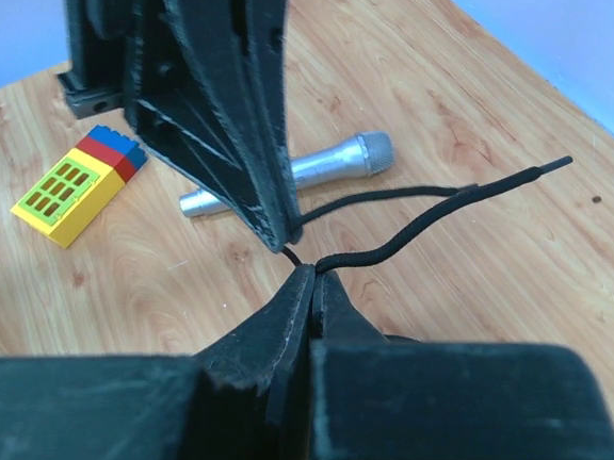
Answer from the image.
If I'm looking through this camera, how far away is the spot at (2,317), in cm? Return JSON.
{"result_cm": 48.1}
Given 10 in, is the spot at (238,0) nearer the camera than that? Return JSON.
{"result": true}
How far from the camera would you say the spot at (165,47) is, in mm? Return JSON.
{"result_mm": 162}
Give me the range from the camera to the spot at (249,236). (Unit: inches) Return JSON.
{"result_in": 19.3}
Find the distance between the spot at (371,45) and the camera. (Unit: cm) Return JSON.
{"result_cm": 60.9}
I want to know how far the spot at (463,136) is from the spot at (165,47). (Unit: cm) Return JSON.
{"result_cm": 43.1}
